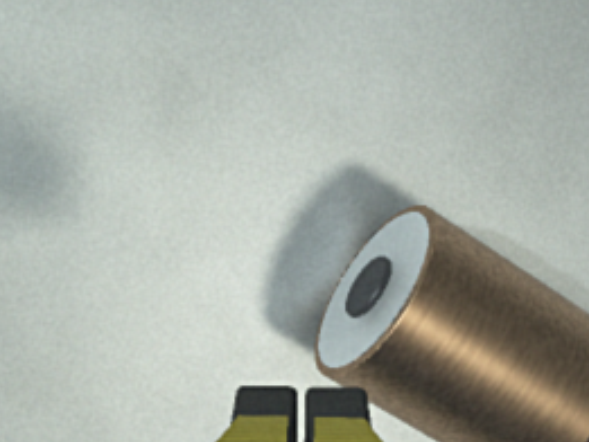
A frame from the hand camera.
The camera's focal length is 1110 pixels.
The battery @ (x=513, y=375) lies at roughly 17.5 cm from the camera.
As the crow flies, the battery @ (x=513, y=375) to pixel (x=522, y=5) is 7.0 cm.
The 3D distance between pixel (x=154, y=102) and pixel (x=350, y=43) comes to 3.6 cm.
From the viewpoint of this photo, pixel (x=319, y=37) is 19.4 cm away.
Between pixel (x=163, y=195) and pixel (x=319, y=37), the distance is 3.9 cm.
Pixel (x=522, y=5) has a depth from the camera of 20.3 cm.
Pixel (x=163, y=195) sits 19.1 cm from the camera.
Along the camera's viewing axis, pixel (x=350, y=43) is 19.6 cm out.
